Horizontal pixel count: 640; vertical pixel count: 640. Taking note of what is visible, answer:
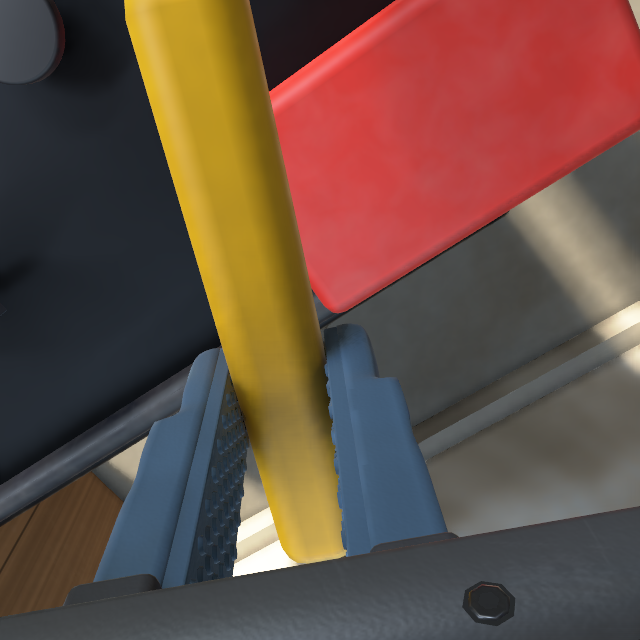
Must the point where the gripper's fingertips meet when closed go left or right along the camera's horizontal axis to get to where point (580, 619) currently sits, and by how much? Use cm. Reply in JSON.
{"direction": "right", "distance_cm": 3.1}

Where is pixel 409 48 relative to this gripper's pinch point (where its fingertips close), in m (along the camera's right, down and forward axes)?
(0.086, -0.248, 0.363)

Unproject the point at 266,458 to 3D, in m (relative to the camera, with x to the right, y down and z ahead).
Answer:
(-0.012, 0.032, 0.137)

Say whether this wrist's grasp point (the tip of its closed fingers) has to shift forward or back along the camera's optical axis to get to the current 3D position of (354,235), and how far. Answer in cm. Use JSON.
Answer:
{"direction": "forward", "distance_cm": 43.0}

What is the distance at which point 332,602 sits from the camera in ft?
0.192

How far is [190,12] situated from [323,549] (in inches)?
4.77

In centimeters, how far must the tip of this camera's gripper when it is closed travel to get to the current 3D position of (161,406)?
63.2

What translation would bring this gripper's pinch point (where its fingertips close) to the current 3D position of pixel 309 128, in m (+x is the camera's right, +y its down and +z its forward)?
(-0.001, -0.187, 0.387)

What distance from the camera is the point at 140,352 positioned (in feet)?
2.559

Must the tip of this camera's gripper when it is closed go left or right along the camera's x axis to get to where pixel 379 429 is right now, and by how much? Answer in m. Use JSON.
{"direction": "right", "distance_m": 0.019}

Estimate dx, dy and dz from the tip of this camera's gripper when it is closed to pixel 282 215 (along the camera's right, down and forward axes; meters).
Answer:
(0.001, -0.033, -0.036)

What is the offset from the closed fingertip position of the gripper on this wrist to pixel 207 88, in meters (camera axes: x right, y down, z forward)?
(-0.011, -0.053, -0.048)

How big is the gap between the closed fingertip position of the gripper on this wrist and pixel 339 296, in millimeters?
458

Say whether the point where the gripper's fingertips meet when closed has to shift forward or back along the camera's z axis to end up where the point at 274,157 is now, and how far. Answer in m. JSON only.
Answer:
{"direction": "back", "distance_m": 0.039}

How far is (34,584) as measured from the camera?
1.515 metres

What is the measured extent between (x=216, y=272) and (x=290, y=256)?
0.050ft

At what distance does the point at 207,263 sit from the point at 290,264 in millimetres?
17

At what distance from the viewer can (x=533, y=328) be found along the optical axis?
5.905ft

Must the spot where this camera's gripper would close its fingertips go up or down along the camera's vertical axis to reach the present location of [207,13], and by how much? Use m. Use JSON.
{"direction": "up", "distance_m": 0.064}

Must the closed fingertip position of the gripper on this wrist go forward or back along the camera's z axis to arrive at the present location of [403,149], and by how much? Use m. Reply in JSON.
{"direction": "forward", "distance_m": 0.398}
